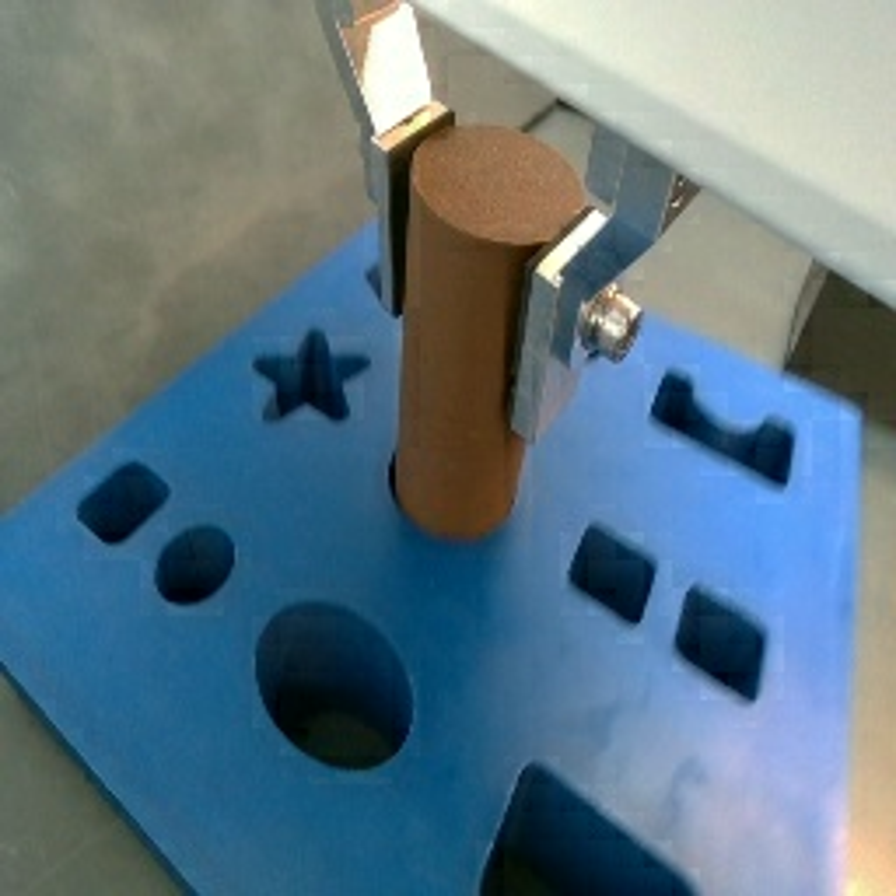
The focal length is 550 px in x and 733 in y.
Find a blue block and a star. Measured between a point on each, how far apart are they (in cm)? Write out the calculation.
Blue block: at (638, 684), depth ≈ 14.6 cm
Star: at (316, 379), depth ≈ 23.3 cm
Difference across the image ≈ 12.6 cm
Depth difference = 23.3 - 14.6 = 8.7 cm
Total distance = sqrt(difference across the image^2 + depth difference^2) = sqrt(12.6^2 + 8.7^2) = 15.3 cm
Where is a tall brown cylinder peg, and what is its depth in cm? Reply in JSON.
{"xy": [484, 201], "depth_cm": 11.9}
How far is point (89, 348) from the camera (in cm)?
23.4
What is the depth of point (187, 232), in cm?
27.0
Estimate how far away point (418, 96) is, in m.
0.131
